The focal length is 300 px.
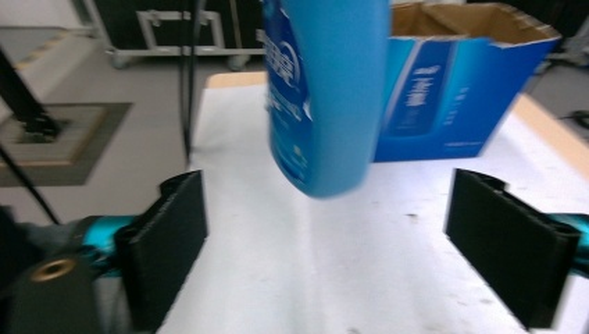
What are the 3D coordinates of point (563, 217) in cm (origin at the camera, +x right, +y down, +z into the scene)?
(6.2, 1.2, 7.0)

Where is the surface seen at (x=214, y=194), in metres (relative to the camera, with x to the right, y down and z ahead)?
(-0.093, 0.032, 0.354)

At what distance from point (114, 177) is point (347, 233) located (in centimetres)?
119.2

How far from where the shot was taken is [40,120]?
131.2 centimetres

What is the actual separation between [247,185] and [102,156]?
122.4 centimetres

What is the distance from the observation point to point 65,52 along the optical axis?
2035 mm

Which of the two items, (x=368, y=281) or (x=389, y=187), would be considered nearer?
(x=368, y=281)

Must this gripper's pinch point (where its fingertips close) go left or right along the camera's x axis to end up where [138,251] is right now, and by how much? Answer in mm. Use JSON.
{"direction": "left", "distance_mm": 41}

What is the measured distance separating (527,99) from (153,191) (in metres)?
1.166

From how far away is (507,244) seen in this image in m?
0.074

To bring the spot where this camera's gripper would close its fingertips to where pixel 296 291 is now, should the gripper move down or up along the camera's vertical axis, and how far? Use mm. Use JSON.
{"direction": "down", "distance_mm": 107}

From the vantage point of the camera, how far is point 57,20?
2258 millimetres

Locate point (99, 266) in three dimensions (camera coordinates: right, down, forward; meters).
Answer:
(-0.040, 0.020, 0.061)

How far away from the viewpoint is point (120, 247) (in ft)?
0.200

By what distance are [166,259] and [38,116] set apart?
164.7 cm

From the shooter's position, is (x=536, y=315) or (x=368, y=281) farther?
(x=368, y=281)

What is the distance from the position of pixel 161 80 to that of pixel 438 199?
5.901ft

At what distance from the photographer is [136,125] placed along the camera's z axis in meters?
1.461

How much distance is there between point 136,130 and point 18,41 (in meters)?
1.581

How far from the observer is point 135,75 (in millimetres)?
1823

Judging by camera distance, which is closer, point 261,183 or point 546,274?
point 546,274

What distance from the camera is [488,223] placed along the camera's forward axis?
0.264 ft

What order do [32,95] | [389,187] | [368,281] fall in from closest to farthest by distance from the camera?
[368,281] < [389,187] < [32,95]

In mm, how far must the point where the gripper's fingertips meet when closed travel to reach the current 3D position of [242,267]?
207

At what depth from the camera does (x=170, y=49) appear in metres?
1.779

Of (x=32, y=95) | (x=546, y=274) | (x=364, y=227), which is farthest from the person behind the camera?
(x=32, y=95)

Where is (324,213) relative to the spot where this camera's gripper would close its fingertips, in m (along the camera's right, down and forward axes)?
(0.025, 0.046, 0.224)
